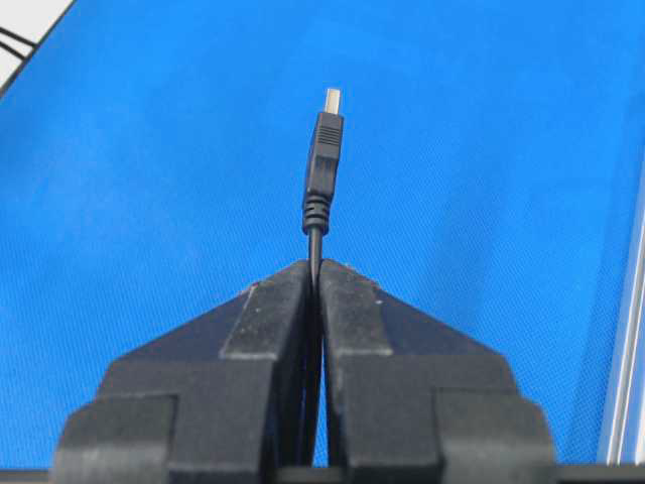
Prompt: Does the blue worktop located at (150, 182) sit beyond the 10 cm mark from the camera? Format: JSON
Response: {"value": true}

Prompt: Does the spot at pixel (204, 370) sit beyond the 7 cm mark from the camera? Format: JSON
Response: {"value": true}

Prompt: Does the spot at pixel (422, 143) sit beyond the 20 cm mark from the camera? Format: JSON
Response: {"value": true}

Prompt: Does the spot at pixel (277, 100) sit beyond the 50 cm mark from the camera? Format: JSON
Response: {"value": false}

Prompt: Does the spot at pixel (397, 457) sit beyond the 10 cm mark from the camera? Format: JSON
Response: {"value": false}

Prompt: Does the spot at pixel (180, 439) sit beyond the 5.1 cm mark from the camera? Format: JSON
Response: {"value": true}

